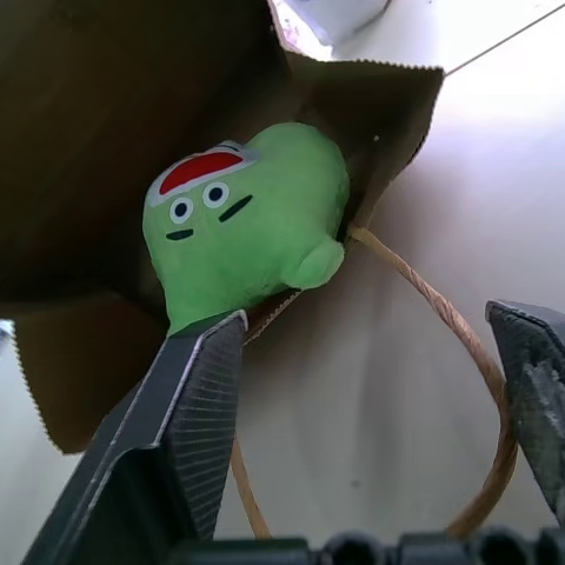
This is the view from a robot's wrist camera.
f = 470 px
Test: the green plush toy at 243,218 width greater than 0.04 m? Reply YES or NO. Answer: YES
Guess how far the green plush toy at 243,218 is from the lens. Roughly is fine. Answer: 18 cm
